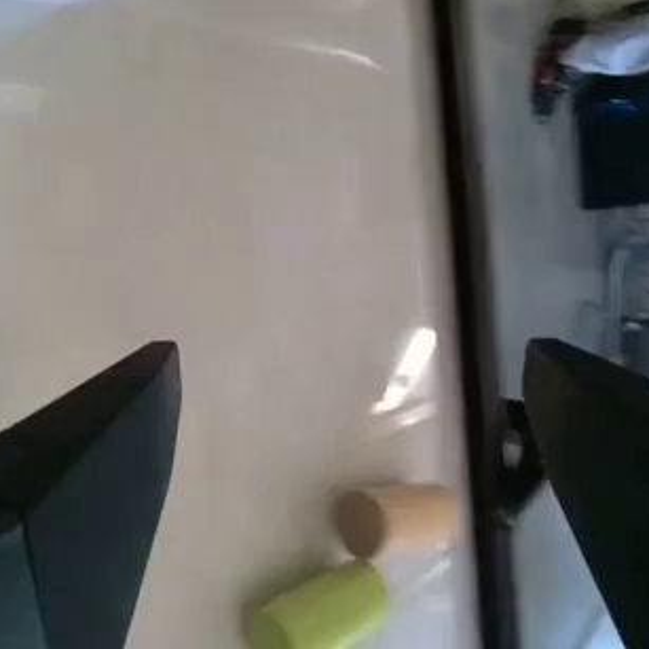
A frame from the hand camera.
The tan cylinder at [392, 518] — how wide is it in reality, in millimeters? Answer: 33 millimeters.
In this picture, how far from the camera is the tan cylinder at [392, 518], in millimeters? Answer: 307 millimeters.
